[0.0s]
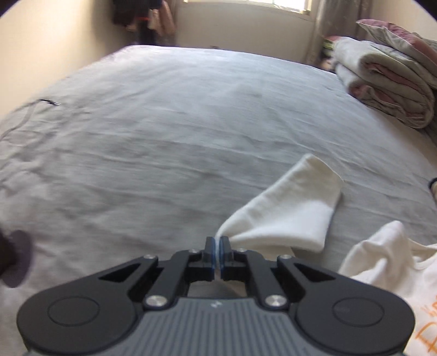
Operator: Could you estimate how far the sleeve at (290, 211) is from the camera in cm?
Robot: about 21.1 cm
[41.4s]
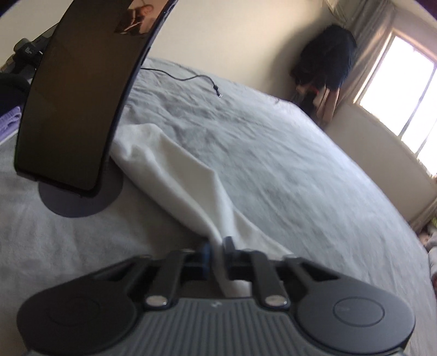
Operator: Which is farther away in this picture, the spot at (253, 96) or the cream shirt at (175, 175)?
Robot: the spot at (253, 96)
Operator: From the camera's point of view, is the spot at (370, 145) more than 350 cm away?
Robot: no
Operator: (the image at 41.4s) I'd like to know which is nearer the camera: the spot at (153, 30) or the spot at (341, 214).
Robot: the spot at (153, 30)
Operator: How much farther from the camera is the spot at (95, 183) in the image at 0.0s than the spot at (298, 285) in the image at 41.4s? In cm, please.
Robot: 18.1 cm
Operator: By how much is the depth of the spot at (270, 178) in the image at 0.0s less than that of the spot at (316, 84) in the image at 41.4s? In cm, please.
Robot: 147.3 cm
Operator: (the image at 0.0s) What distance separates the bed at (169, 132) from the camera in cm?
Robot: about 34.8 cm
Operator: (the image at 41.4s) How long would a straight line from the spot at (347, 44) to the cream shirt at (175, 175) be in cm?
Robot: about 246.8 cm
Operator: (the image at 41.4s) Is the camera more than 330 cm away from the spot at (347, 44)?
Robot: no
